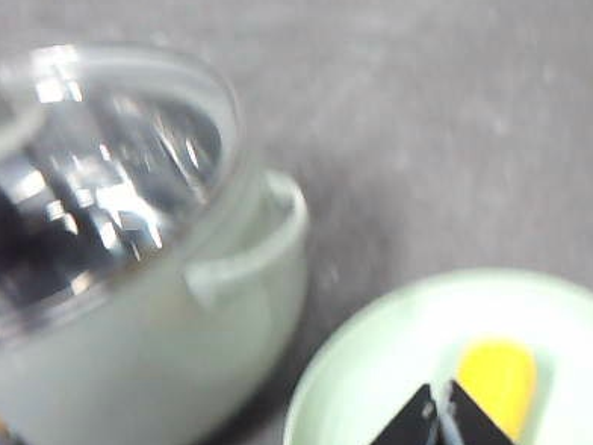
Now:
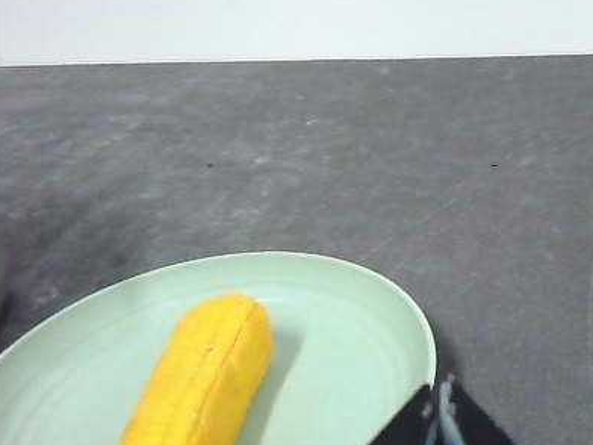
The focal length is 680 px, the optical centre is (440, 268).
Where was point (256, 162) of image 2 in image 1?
[498, 129]
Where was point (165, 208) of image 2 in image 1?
[418, 181]
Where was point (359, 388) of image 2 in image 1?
out of view
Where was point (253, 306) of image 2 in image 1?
[526, 355]
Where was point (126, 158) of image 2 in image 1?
[375, 109]
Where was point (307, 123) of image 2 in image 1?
[546, 77]
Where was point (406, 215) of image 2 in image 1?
out of view
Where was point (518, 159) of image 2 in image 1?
out of view
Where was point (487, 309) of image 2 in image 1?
out of view
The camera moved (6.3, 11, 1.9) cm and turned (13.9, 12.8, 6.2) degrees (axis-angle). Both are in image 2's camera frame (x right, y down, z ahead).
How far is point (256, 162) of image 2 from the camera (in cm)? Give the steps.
Same point in image 1: (498, 129)
Lens distortion: small
Corrected for the turn = (498, 129) rotated by (-13.9, -12.8, -6.2) degrees = (339, 299)
Disparity in y = 299 - 162 = 137 px
Pixels from centre = 299 - 268 = 31 px
Depth = (focal length * move down - pixels from centre * move ahead) / disparity = (680 * 11 - 31 * 1.9) / 137 = (7480 - 58.9) / 137 = 7421.1 / 137 = 54.2 cm
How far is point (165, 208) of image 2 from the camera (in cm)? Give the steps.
Same point in image 1: (418, 181)
Lens distortion: small
Corrected for the turn = (418, 181) rotated by (-13.9, -12.8, -6.2) degrees = (261, 359)
Disparity in y = 359 - 208 = 151 px
Pixels from centre = 359 - 268 = 91 px
Depth = (focal length * move down - pixels from centre * move ahead) / disparity = (680 * 11 - 91 * 1.9) / 151 = (7480 - 172.9) / 151 = 7307.1 / 151 = 48.4 cm
